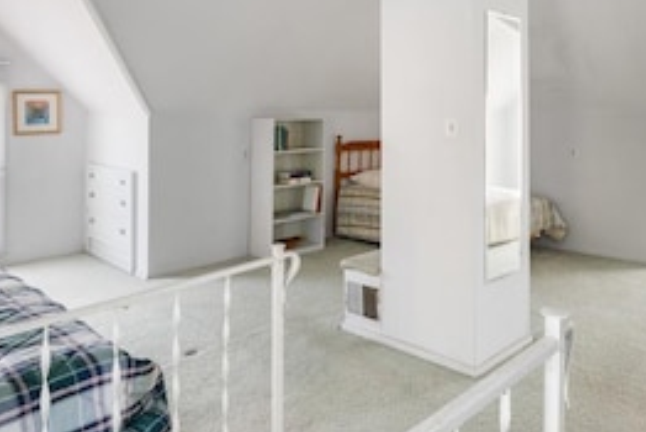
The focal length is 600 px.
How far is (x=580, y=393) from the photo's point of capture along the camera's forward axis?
9.52ft

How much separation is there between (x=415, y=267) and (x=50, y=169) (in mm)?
3706

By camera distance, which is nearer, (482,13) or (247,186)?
(482,13)

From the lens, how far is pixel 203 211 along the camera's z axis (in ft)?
17.3

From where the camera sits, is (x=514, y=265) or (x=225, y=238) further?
(x=225, y=238)

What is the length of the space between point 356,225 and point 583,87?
2.51 m

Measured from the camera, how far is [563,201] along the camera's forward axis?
5.48 metres

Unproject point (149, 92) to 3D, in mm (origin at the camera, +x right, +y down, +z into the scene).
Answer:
(-1269, -967, 4608)

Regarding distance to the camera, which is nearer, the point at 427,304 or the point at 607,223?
the point at 427,304

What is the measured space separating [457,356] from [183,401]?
131 centimetres

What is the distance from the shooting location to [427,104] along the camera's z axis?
302cm

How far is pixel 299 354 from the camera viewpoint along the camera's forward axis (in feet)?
11.3

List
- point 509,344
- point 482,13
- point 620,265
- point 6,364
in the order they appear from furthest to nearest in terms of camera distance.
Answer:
point 620,265
point 509,344
point 482,13
point 6,364

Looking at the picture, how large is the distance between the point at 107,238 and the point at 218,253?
93 centimetres

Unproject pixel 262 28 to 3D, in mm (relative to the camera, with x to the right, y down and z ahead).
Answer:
(-445, -1475, 4540)

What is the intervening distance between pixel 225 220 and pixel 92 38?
191 cm

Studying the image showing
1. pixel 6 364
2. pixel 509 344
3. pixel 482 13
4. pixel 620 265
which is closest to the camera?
pixel 6 364

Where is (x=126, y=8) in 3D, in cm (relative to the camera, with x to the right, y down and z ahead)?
(-125, -137, 390)

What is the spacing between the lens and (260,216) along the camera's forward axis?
545cm

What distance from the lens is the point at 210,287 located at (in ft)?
15.2

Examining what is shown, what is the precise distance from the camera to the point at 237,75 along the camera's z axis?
16.1ft

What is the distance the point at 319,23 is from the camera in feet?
15.6

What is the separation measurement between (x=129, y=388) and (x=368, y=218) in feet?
12.2
